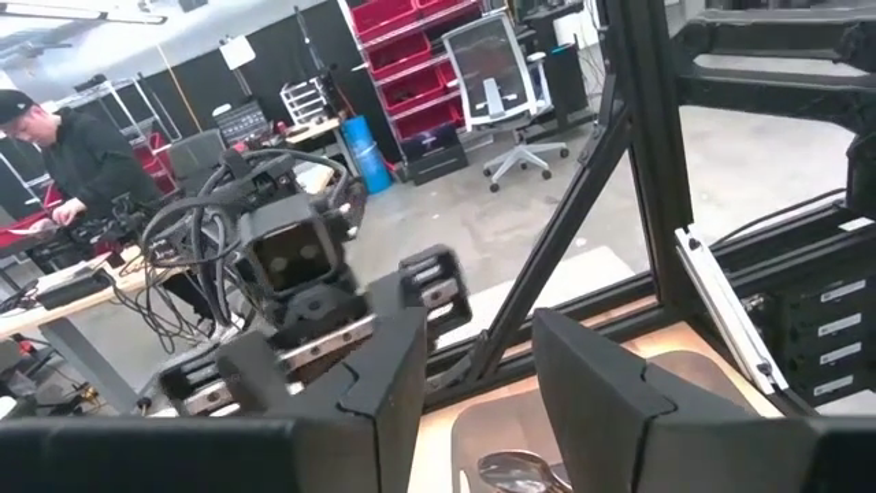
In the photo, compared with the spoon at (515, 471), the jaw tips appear higher.
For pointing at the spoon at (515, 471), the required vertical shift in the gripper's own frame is down.
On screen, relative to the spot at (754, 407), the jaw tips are higher.
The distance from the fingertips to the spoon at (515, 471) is 25 centimeters.
